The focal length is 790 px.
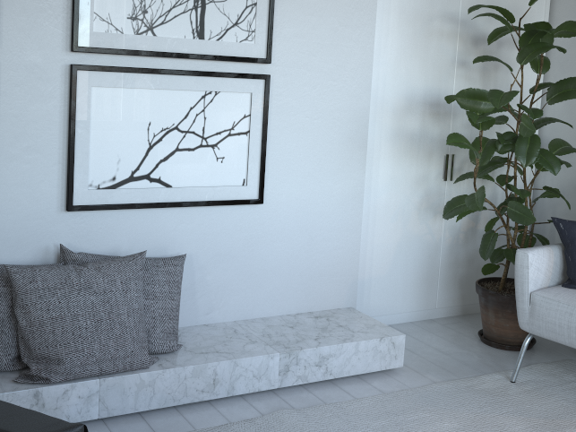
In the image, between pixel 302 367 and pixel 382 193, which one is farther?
pixel 382 193

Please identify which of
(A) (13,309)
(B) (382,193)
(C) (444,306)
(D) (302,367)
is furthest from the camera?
(C) (444,306)

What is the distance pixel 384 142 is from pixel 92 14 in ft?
4.85

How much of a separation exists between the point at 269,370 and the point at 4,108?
132 centimetres

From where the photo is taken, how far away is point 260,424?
8.90ft

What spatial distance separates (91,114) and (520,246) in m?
2.14

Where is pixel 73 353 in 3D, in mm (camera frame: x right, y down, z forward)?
(-682, 435, 2571)

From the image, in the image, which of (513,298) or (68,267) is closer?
(68,267)

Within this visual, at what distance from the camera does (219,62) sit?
3.03m

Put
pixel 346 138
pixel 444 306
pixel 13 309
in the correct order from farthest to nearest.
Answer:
pixel 444 306, pixel 346 138, pixel 13 309

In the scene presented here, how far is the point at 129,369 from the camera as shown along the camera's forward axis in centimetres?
269

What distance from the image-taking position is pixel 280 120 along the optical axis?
10.5ft

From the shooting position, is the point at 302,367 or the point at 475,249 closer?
the point at 302,367

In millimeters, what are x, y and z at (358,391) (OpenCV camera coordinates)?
(266, 654, 3048)

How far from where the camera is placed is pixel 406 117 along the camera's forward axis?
3658 millimetres

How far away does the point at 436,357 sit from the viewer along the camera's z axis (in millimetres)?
3457

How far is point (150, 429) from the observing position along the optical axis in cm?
264

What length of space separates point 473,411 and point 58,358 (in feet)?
4.78

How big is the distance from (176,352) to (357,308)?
43.3 inches

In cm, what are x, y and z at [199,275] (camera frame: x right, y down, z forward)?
(-35, 23, 316)

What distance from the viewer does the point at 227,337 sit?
10.1ft

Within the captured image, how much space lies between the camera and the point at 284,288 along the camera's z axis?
338 centimetres

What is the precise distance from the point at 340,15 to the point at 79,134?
3.93ft
